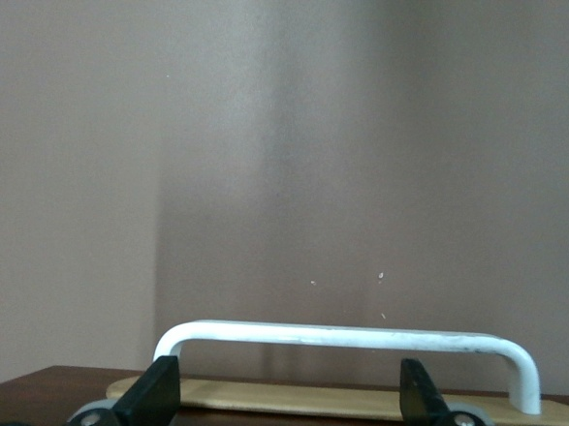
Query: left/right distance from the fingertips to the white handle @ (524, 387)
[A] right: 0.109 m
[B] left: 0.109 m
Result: [A]
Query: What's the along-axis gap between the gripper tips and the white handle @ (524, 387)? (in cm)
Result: 1.0 cm
